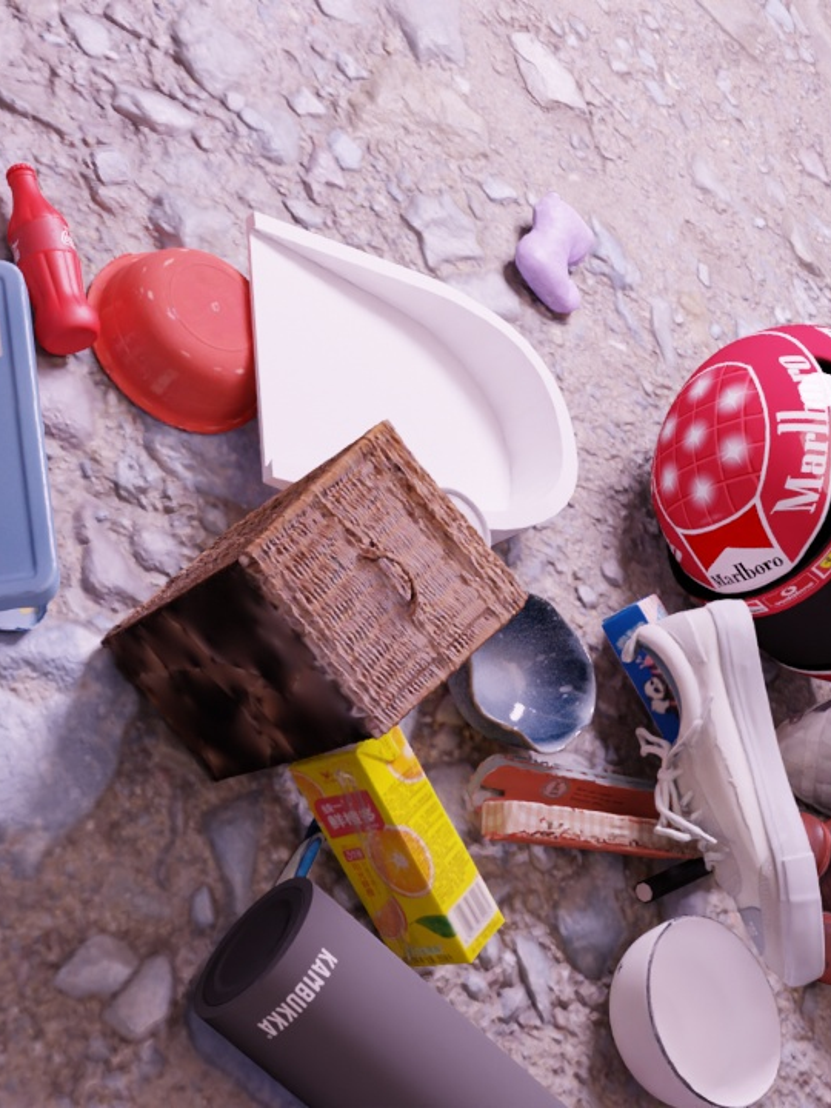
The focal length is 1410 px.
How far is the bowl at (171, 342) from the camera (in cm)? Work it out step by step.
Edge pixels: (183, 248), (183, 431)
Real size across the line of sight ≈ 11.3 cm
Size in the image = 431 - 248 = 183 px
Distance = focal length · real size / size in the image = 1410 · 11.3 / 183 = 87.1 cm
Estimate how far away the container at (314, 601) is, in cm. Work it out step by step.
Edge pixels: (172, 733), (454, 501)
Real size across the line of sight ≈ 18.7 cm
Size in the image = √((454 - 172)² + (733 - 501)²) = 365 px
Distance = focal length · real size / size in the image = 1410 · 18.7 / 365 = 72.2 cm
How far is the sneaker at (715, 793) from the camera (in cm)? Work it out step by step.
Edge pixels: (693, 610), (790, 988)
Real size across the line of sight ≈ 24.7 cm
Size in the image = √((790 - 693)² + (988 - 610)²) = 390 px
Distance = focal length · real size / size in the image = 1410 · 24.7 / 390 = 89.3 cm
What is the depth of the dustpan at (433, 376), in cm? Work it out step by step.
Edge pixels: (256, 397), (565, 399)
Real size across the line of sight ≈ 20.3 cm
Size in the image = √((565 - 256)² + (399 - 397)²) = 309 px
Distance = focal length · real size / size in the image = 1410 · 20.3 / 309 = 92.6 cm
